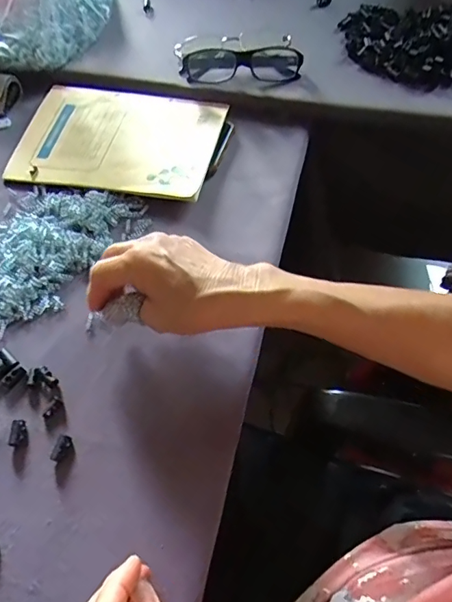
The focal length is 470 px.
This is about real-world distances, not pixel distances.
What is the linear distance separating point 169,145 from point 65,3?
24.7 centimetres

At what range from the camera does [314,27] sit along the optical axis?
58.8 centimetres

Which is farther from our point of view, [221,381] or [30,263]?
[30,263]

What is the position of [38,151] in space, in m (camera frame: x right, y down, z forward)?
(-0.199, -0.158, 0.497)

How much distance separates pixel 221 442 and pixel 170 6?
0.583m

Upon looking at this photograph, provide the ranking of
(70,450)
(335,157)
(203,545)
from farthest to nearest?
1. (335,157)
2. (70,450)
3. (203,545)

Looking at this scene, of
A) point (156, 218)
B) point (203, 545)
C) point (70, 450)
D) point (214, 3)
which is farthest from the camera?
point (214, 3)

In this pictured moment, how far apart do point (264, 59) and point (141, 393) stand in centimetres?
39.4

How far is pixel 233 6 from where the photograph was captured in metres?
0.635

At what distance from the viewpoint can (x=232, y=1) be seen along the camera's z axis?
2.099ft

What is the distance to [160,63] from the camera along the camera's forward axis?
0.564 m

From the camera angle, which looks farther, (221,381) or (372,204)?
(372,204)

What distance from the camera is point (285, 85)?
0.514 meters

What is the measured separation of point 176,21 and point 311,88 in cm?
22.9

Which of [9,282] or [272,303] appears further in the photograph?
[9,282]

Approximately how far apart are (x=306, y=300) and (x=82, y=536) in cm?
21.1

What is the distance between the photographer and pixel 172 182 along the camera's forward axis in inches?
18.02

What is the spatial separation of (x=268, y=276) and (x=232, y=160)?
8.43 inches

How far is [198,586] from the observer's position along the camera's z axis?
0.947ft

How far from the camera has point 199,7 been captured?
2.063ft

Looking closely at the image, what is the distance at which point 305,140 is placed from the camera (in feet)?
1.656

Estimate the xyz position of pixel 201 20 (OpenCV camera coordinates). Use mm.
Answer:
(-32, -364, 611)

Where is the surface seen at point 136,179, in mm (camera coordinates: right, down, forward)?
(-88, -120, 466)
